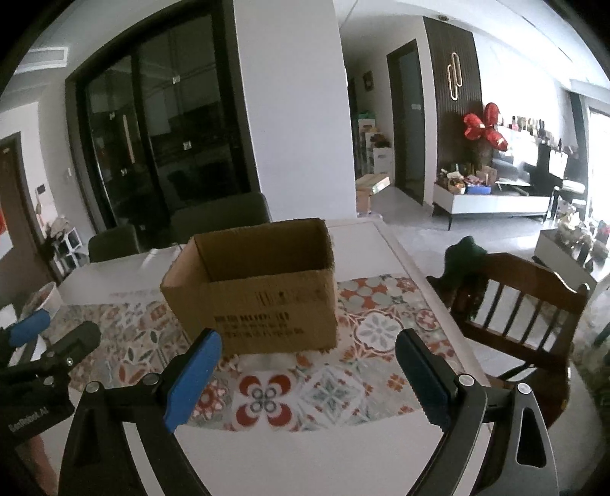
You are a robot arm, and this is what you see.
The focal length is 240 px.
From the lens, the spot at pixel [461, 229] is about 2.01 meters away.
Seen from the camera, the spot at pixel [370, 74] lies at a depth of 2.86 meters.
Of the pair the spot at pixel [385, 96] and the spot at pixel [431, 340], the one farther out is the spot at pixel [385, 96].
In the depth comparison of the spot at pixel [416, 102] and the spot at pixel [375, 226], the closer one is the spot at pixel [375, 226].
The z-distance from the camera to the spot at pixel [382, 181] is 1.87 meters.
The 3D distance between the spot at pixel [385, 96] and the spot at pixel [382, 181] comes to 2.02 meters.
